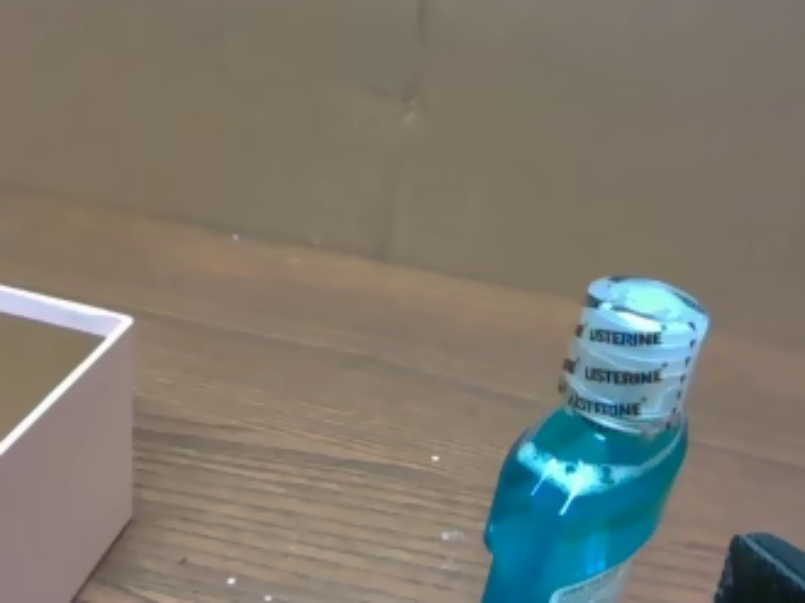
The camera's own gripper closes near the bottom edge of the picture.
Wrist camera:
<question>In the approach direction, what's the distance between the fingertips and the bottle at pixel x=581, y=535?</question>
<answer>About 90 mm</answer>
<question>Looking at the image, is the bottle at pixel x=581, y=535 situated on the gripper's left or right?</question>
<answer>Right</answer>
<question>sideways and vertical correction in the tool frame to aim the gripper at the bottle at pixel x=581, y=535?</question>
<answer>66 mm right, 74 mm down</answer>
